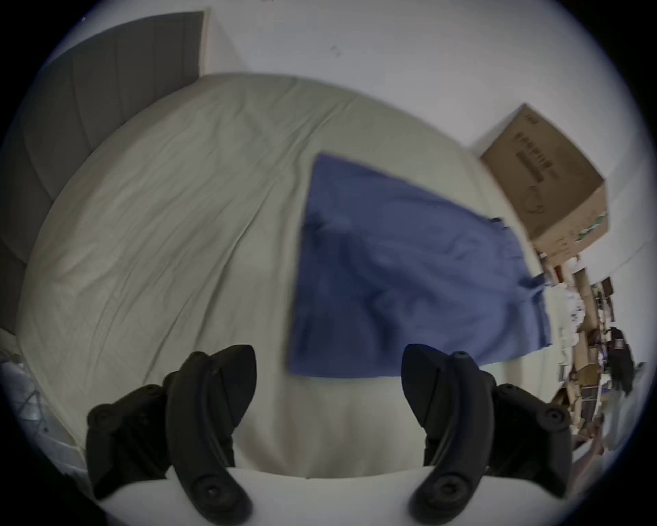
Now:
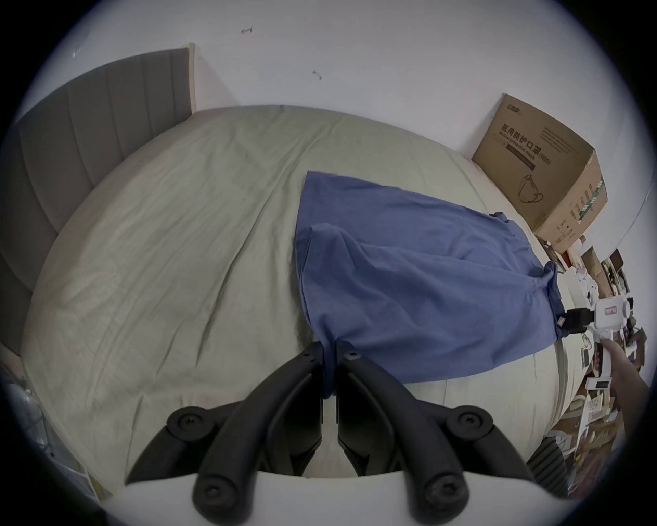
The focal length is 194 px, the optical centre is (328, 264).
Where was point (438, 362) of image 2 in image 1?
hidden
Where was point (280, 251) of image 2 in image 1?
[287, 232]
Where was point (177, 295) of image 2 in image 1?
[181, 270]
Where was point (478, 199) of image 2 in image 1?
[481, 201]
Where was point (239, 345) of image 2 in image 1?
[243, 323]
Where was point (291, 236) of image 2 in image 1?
[297, 217]
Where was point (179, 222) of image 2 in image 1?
[183, 193]
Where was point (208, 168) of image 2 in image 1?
[216, 137]
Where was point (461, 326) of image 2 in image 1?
[448, 323]
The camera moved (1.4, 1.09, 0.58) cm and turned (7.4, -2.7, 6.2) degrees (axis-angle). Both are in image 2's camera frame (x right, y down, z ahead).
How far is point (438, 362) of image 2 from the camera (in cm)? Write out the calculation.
Same point in image 1: hidden, so can't triangulate
Estimated depth ≈ 15.4 cm
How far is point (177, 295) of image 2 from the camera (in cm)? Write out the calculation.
Same point in image 1: (181, 270)
Lens distortion: too large to triangulate
Estimated depth ≈ 15.3 cm
